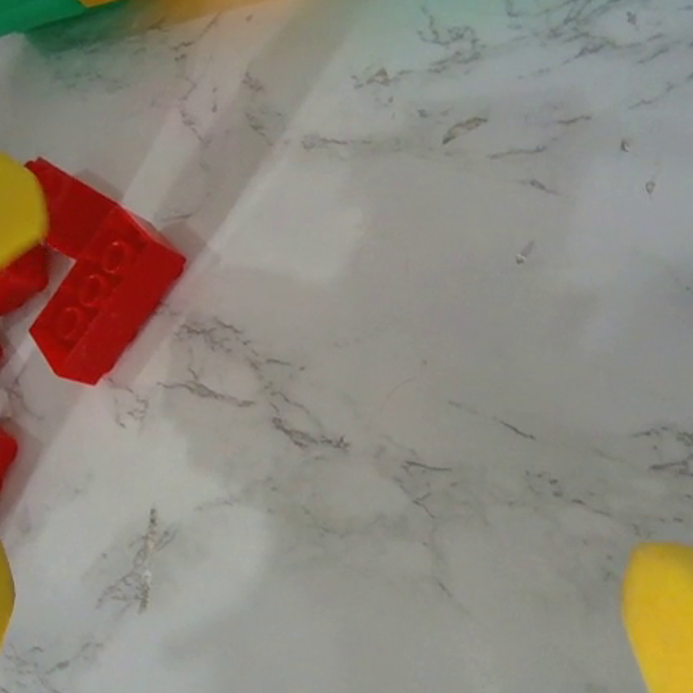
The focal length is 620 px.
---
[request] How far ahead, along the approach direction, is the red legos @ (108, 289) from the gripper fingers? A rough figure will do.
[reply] 152 mm
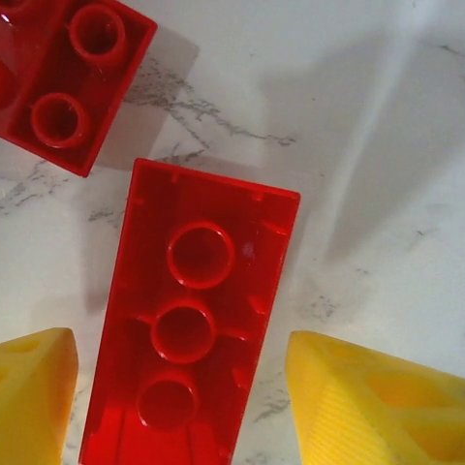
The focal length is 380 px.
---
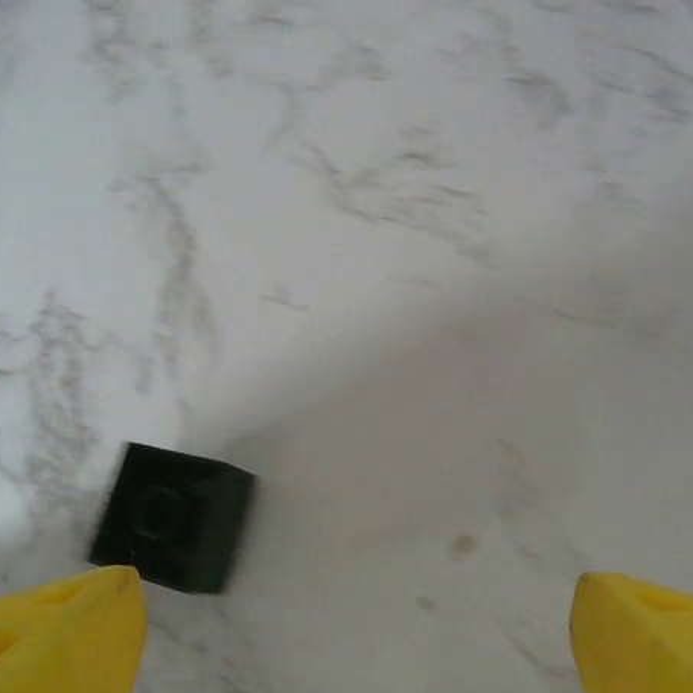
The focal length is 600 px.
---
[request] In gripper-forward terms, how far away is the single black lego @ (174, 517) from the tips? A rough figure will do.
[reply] 47 mm
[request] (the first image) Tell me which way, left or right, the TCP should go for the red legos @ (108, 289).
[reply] left
